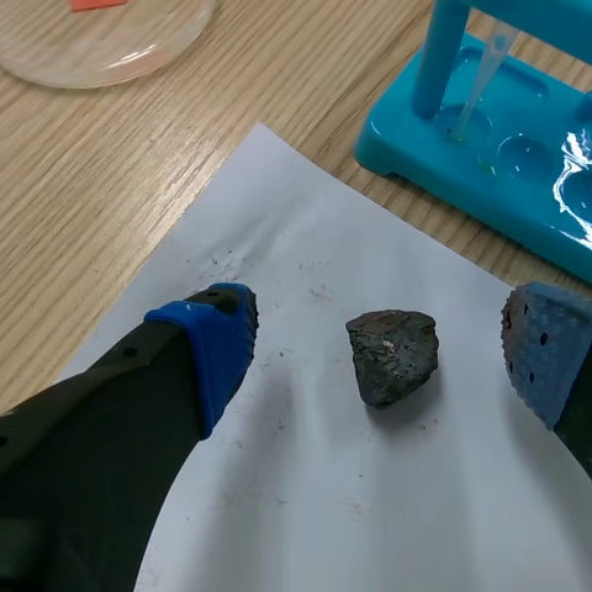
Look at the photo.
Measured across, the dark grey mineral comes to two centimetres.
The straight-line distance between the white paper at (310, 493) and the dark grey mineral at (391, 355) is four centimetres.
